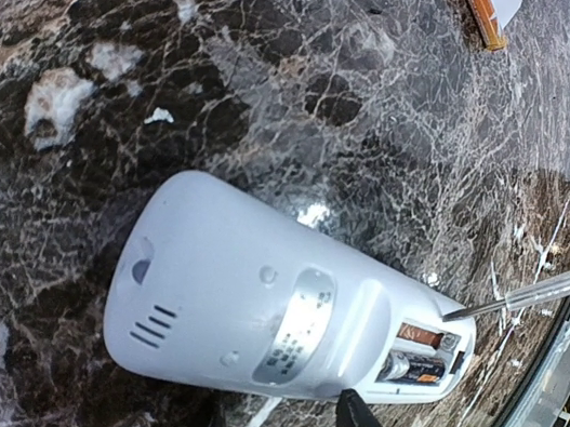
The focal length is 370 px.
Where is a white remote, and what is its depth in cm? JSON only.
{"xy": [250, 296], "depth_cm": 6.8}
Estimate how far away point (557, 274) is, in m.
0.253
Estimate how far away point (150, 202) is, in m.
0.071
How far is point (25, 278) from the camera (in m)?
0.065
